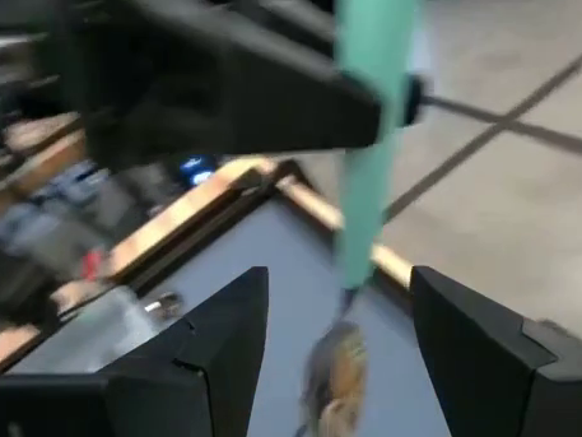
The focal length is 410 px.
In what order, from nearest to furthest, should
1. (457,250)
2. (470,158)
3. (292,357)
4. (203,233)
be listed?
(292,357)
(203,233)
(457,250)
(470,158)

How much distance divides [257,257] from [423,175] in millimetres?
1433

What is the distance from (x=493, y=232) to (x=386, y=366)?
1.245m

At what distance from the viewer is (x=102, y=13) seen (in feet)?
0.321

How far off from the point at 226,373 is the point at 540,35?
9.041ft

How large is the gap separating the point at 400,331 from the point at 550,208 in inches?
50.91

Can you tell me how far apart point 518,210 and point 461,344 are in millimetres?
1597

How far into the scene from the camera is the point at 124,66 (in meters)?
0.106

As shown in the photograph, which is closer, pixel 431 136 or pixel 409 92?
pixel 409 92

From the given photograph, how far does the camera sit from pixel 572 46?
200.2 cm

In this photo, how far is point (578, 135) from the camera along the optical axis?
5.198ft

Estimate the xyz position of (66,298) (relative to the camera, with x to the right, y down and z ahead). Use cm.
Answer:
(-35.1, 12.6, 66.0)

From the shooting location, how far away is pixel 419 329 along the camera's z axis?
0.098m

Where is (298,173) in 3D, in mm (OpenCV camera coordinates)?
(13, -71, 660)

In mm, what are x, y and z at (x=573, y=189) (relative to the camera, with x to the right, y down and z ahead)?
(1004, -104, 1412)

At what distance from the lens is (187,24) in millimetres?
94

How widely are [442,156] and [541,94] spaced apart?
1.812ft

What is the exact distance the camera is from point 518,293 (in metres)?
1.245

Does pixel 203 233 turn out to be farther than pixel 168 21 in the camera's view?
Yes

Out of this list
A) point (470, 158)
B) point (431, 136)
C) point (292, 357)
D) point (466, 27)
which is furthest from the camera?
point (466, 27)

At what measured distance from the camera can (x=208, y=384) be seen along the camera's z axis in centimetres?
5.8

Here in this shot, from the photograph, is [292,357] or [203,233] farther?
[203,233]

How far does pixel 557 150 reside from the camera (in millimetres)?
1576
